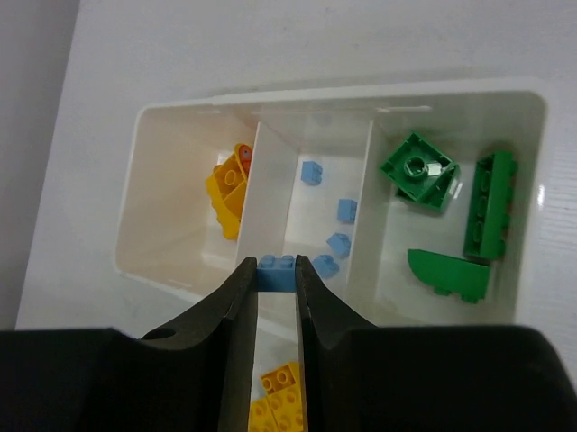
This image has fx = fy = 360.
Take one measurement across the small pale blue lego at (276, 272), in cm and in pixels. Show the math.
Actual size ≈ 1.5 cm
Endpoints: (276, 257), (276, 292)
Size in the image = 292 − 257 = 35 px
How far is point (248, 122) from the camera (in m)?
0.271
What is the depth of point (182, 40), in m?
0.419
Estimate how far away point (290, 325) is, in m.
0.206
